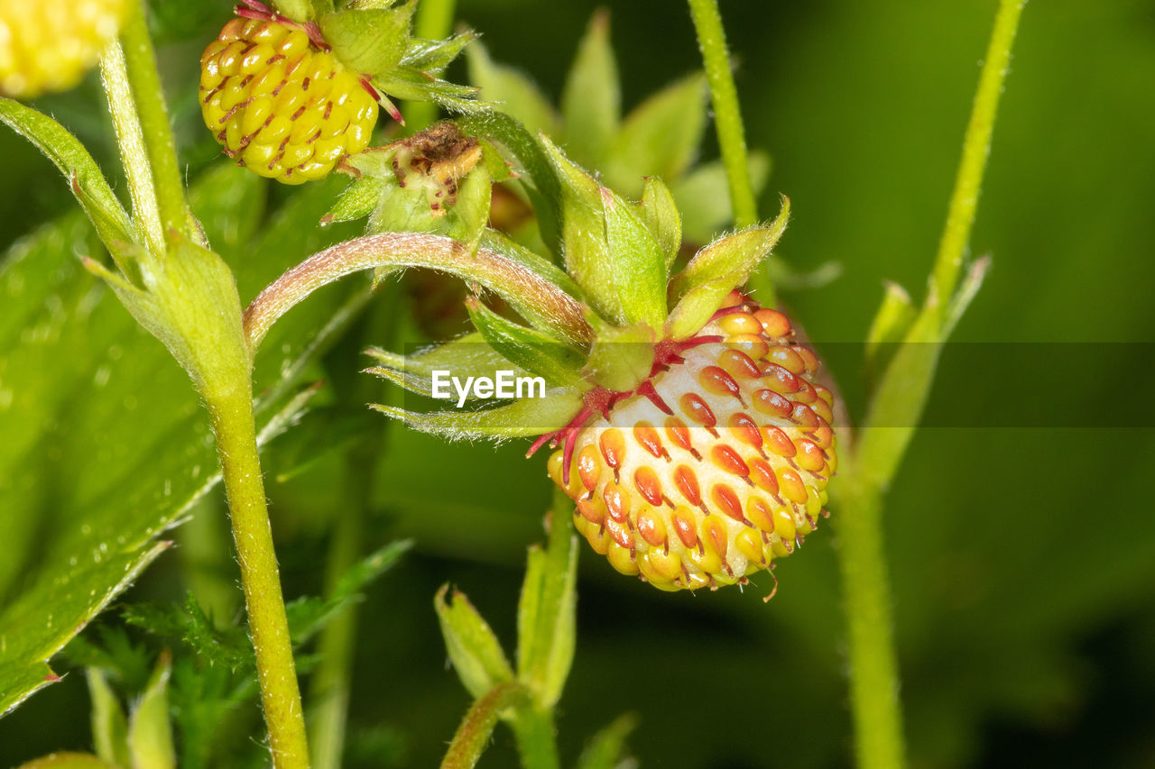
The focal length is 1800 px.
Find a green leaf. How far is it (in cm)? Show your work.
Pixel: (910, 383)
Edge pixels: (864, 476), (982, 259)
Size in the image = √((982 - 864)² + (476 - 259)²) = 247 px
Real size ≈ 1.1 cm
Distance = focal length · real size / size in the image = 1800 · 1.1 / 247 = 8.0 cm
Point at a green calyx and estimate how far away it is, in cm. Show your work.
Pixel: (594, 280)
Edge pixels: (379, 409), (788, 201)
Size in the image = √((788 - 379)² + (409 - 201)²) = 459 px
Real size ≈ 1.7 cm
Distance = focal length · real size / size in the image = 1800 · 1.7 / 459 = 6.7 cm
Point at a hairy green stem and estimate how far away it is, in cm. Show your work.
Pixel: (869, 628)
Edge pixels: (854, 473), (882, 767)
Size in the image = √((882 - 854)² + (767 - 473)²) = 295 px
Real size ≈ 1.3 cm
Distance = focal length · real size / size in the image = 1800 · 1.3 / 295 = 7.9 cm
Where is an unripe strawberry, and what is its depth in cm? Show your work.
Pixel: (708, 456)
Edge pixels: (611, 563), (805, 348)
Size in the image = √((805 - 611)² + (563 - 348)²) = 290 px
Real size ≈ 1.1 cm
Distance = focal length · real size / size in the image = 1800 · 1.1 / 290 = 6.8 cm
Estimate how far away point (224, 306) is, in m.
0.060
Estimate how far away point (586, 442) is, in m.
0.067
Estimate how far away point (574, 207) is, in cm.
6.7
